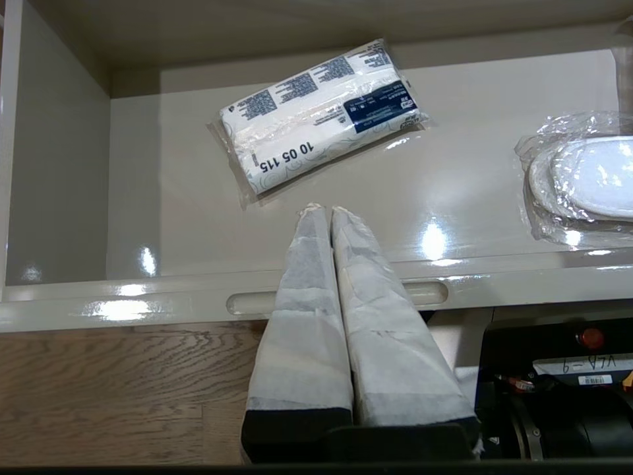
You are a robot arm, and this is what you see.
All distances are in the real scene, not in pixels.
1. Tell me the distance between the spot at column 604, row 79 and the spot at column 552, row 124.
0.081 m
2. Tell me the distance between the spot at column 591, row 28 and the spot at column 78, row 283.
0.586 m
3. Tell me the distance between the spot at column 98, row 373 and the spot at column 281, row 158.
0.650 m
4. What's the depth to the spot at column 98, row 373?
0.820 m
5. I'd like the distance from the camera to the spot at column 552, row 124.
0.479 m
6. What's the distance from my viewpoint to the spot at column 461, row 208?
0.466 m
